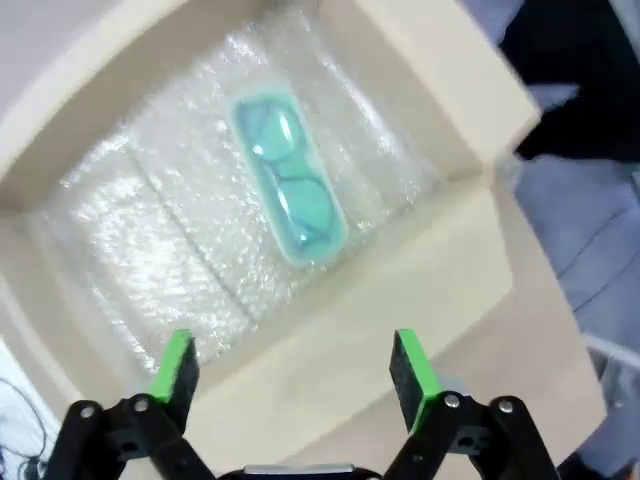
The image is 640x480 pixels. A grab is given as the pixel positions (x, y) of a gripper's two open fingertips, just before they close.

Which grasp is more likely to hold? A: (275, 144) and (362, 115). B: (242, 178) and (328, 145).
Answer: B

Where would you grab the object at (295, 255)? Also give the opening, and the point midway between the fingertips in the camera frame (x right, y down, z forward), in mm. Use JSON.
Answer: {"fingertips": [[245, 188], [332, 152]], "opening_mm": 84, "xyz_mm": [-28, -68, 313]}

